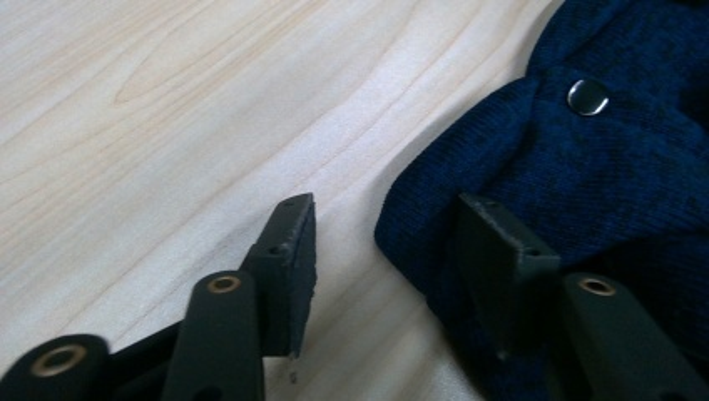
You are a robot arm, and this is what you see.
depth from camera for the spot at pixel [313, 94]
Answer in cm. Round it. About 13 cm.
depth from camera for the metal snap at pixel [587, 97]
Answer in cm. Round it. About 11 cm.
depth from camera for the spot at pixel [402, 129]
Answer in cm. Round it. About 13 cm.
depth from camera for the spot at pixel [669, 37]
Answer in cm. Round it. About 12 cm.
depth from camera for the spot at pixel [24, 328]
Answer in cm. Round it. About 10 cm.
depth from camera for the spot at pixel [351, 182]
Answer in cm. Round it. About 12 cm.
